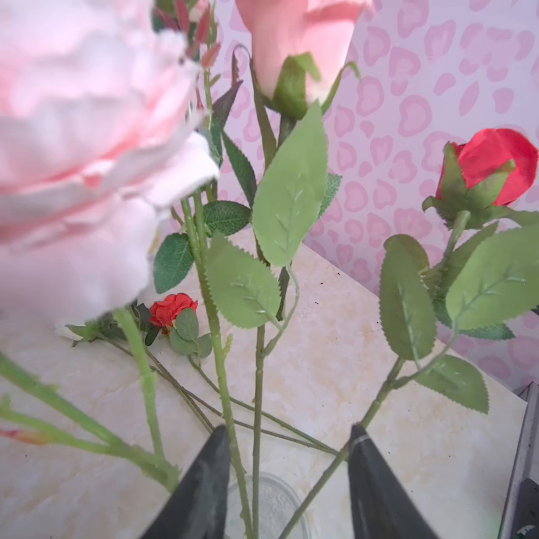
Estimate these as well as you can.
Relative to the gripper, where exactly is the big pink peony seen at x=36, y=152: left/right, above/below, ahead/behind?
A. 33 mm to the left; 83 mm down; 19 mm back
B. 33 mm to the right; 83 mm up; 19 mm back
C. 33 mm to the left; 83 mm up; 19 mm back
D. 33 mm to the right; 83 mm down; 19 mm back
C.
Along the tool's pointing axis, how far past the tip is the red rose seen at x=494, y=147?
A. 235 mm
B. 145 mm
B.
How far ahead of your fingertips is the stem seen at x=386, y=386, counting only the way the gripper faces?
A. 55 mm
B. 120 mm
A.
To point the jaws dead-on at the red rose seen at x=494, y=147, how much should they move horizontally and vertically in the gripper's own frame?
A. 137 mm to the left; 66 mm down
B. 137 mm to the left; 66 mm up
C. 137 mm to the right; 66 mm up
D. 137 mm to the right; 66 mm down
C.
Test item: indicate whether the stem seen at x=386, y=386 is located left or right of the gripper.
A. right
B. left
A.
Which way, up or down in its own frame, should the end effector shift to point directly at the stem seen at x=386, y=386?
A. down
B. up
A.
